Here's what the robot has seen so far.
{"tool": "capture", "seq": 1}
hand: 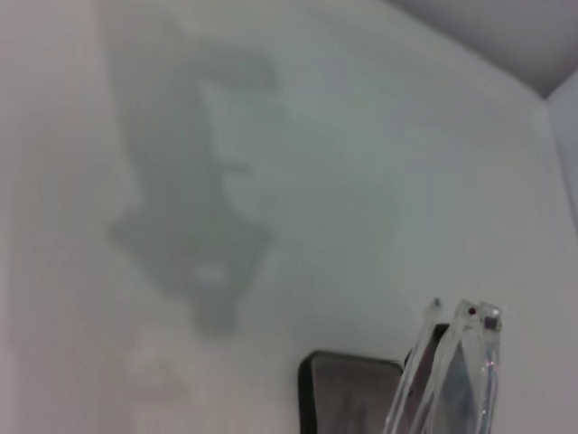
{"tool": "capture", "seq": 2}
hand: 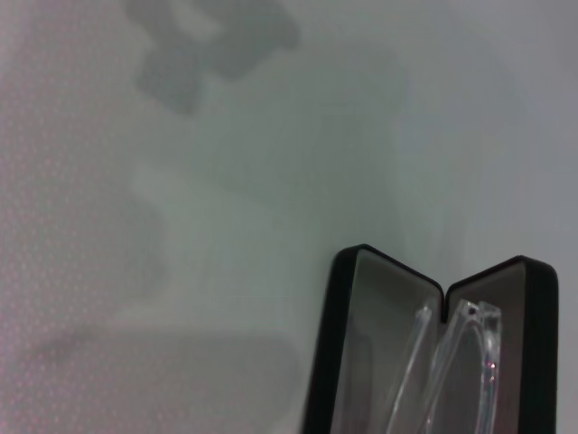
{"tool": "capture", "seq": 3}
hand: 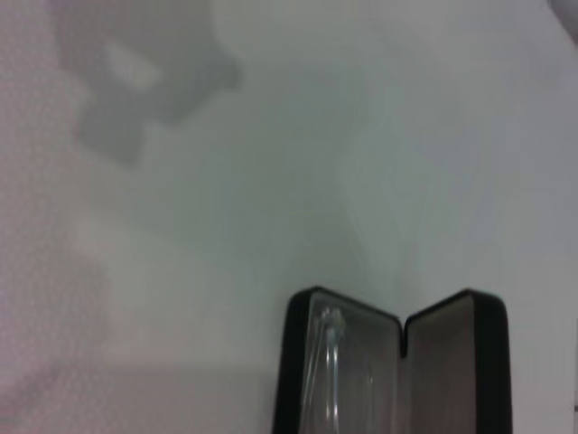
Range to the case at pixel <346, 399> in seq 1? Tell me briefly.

It's 11.9 inches away.

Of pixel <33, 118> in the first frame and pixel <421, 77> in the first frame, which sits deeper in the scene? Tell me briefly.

The more distant is pixel <421, 77> in the first frame.

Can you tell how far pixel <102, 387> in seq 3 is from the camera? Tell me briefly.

7.7 inches, roughly.

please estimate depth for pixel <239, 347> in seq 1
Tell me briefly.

Estimated at 12.3 inches.

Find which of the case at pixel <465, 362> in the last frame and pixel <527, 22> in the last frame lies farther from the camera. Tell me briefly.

Pixel <527, 22> in the last frame, by depth.

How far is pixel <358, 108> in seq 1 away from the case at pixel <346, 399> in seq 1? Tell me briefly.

approx 11.7 inches

